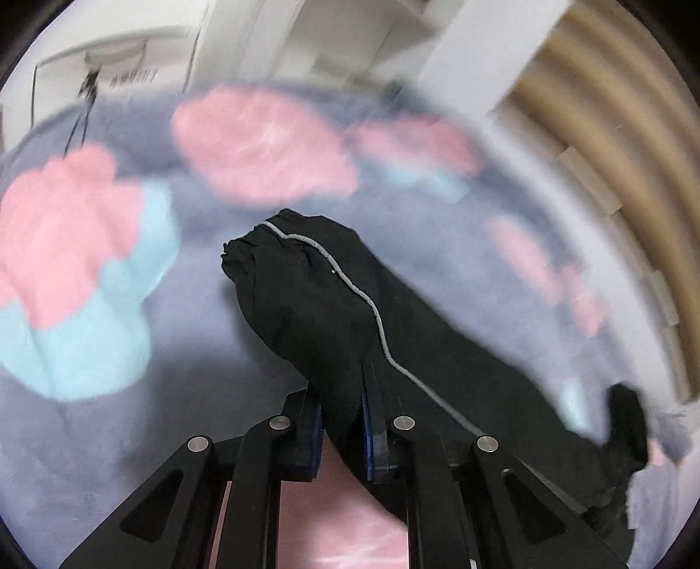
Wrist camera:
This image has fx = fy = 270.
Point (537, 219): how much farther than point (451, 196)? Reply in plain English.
The distance from the camera to point (537, 219) exceeds that to point (451, 196) by 15.2 centimetres.
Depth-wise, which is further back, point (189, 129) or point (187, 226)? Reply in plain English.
Comparing point (189, 129) with point (187, 226), the object at greater depth is point (189, 129).
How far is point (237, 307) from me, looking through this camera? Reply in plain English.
The scene depth at point (237, 307) is 16.4 centimetres.
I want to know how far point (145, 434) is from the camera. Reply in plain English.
The camera sees point (145, 434) at a depth of 9.7 centimetres.
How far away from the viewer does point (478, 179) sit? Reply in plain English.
Point (478, 179) appears at a camera distance of 59.1 centimetres.
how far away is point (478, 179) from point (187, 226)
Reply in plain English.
The segment joining point (187, 226) and point (478, 179) has a length of 67.4 centimetres.
